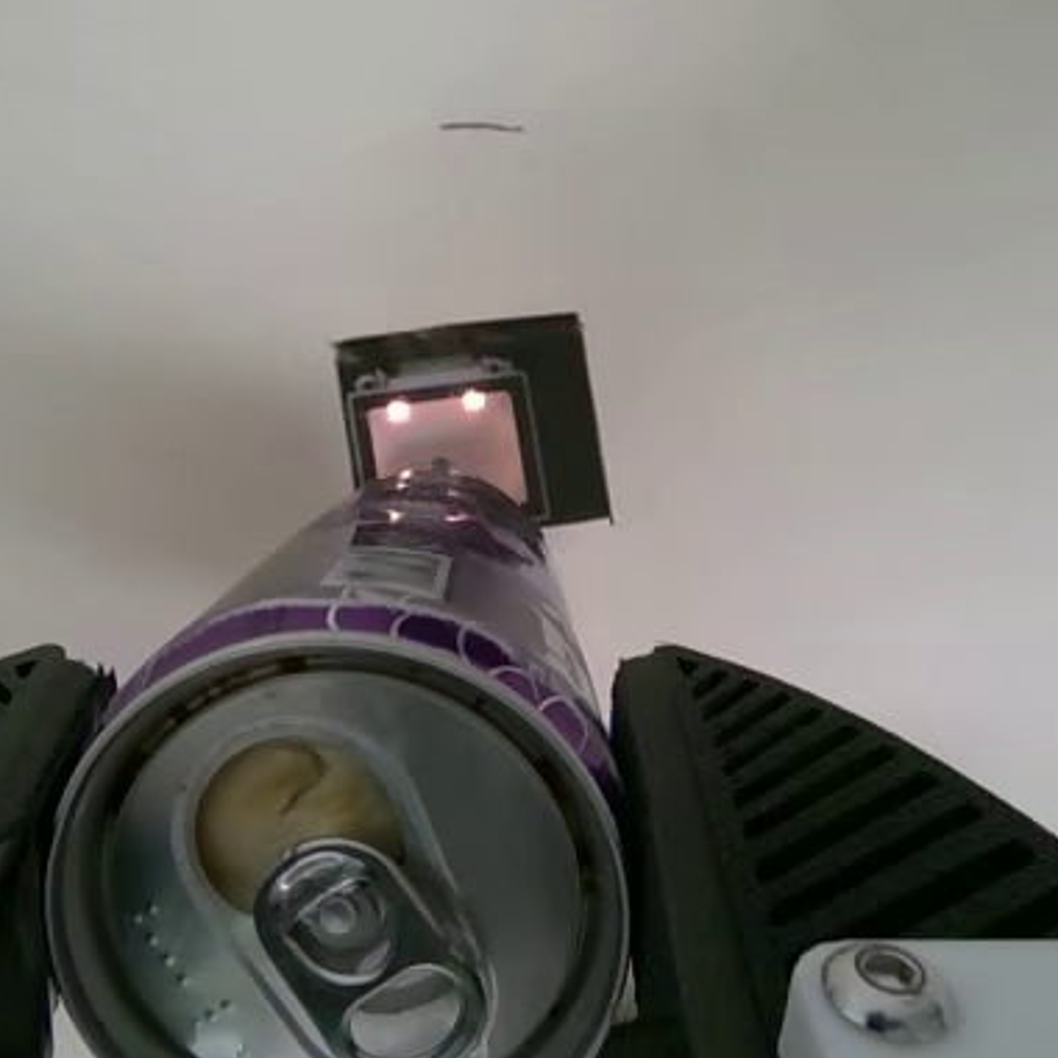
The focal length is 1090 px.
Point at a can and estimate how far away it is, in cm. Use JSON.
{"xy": [341, 911], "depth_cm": 10.0}
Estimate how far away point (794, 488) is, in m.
0.316
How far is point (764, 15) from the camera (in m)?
0.320
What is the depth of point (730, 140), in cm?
31.8
